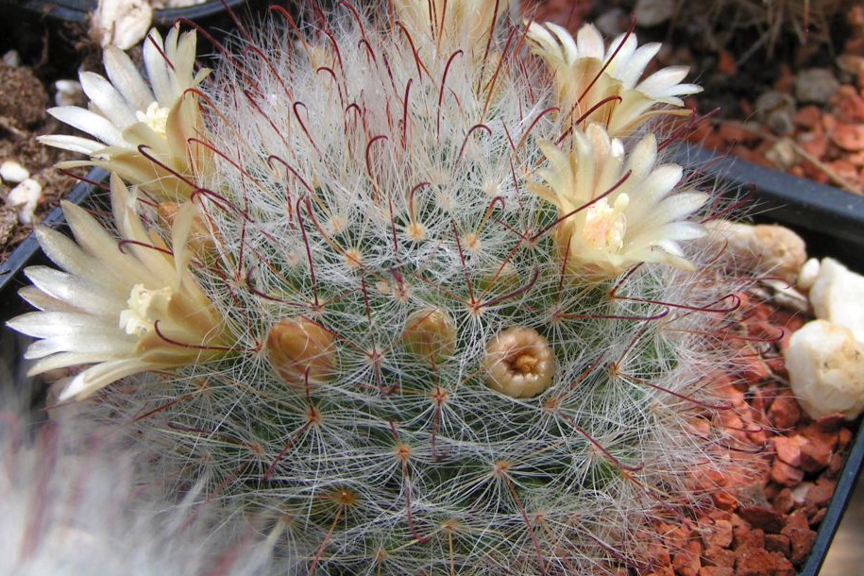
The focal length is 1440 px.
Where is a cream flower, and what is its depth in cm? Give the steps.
Pixel: (116, 301)
Opposite edges: (22, 294), (225, 317)
Apparent size = sqrt((225 - 22)^2 + (317 - 294)^2) = 204 px
Physical size ≈ 1.5 cm
Depth = focal length * physical size / apparent size = 1440 * 1.5 / 204 = 10.6 cm
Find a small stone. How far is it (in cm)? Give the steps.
Pixel: (762, 247)
Opposite edges: (706, 225), (804, 263)
Apparent size = sqrt((804 - 706)^2 + (263 - 225)^2) = 105 px
Physical size ≈ 1.0 cm
Depth = focal length * physical size / apparent size = 1440 * 1.0 / 105 = 13.7 cm
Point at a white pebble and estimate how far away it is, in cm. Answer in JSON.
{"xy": [123, 10], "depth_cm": 14.6}
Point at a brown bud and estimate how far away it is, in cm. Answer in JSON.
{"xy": [518, 363], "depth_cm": 10.8}
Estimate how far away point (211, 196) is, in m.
0.11
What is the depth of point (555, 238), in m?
0.11
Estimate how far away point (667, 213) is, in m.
0.11
